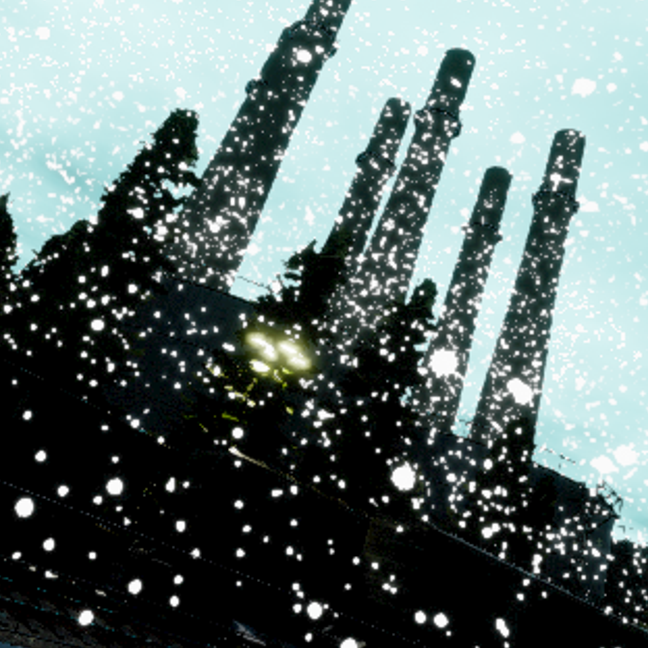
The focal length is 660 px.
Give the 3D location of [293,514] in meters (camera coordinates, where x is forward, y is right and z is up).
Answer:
(21.92, -1.00, -5.75)

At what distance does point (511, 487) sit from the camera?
3849cm

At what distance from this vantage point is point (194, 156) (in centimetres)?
3092

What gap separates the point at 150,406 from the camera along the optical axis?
32482 mm

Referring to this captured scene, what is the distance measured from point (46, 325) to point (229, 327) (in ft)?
29.3

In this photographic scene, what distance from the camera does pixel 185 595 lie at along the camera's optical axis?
2028cm

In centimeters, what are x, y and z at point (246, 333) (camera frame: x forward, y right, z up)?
(2832, -334, -24)

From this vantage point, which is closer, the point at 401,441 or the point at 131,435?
the point at 131,435

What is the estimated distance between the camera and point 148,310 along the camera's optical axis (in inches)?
1364

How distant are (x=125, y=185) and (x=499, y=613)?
904 inches

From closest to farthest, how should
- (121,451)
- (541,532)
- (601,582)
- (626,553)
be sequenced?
(121,451), (541,532), (601,582), (626,553)

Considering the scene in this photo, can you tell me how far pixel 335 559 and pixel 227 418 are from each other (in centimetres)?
663

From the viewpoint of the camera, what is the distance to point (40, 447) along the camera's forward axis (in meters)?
17.2

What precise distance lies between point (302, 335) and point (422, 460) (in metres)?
19.1

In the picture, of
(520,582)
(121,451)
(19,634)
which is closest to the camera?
(19,634)

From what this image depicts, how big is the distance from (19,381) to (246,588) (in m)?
9.17

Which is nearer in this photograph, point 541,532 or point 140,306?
point 140,306

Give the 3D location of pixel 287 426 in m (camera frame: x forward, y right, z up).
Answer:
(34.05, -1.88, -4.85)

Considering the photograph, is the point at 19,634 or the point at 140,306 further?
the point at 140,306

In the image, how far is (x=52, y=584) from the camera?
18374mm

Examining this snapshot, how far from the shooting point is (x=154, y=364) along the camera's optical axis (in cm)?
3327

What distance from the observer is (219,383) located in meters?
27.7

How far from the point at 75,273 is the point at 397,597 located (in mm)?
18556
